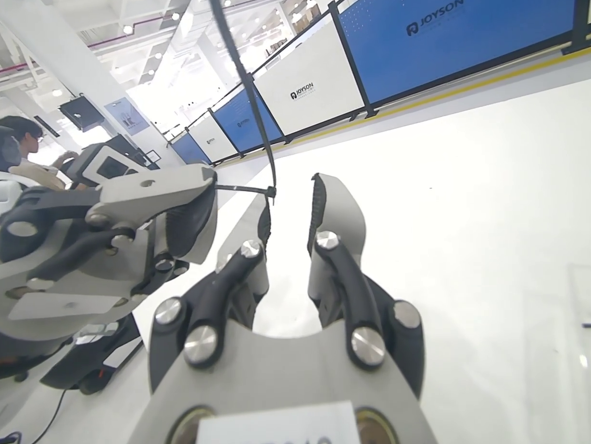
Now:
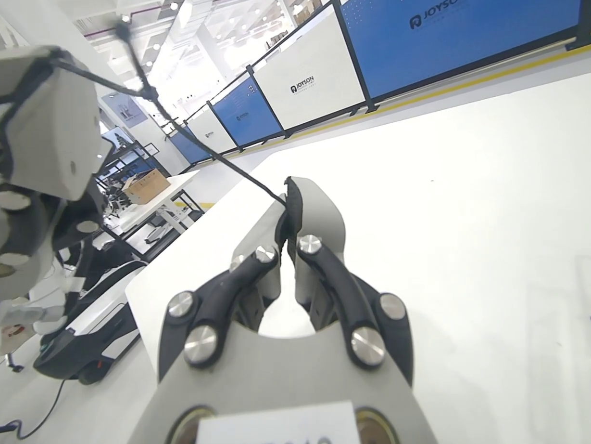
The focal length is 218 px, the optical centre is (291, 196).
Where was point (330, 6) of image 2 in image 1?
[328, 14]
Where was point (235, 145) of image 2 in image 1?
[236, 151]
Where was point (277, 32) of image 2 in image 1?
[277, 40]
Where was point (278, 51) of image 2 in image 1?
[278, 58]
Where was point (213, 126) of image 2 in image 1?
[214, 133]
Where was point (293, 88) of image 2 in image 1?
[292, 95]
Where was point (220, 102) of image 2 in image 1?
[220, 109]
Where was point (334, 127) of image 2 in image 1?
[334, 132]
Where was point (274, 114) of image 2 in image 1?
[274, 120]
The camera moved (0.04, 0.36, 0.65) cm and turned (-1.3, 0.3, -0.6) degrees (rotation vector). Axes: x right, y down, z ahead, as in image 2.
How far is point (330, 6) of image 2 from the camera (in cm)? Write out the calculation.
In image 1: (328, 14)
Lens distortion: small
Without the rotation = (328, 14) rotated by (1.3, -0.3, 0.6) degrees = (330, 6)
Disparity in x = 330 − 330 = 0 px, too small to triangulate
Depth by eye ≈ 196.4 cm
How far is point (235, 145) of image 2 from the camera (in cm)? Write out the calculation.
In image 1: (236, 151)
Lens distortion: small
Without the rotation = (236, 151) rotated by (1.3, -0.3, 0.6) degrees = (235, 145)
Disparity in x = 235 − 235 = 0 px, too small to triangulate
Depth by eye ≈ 397.5 cm
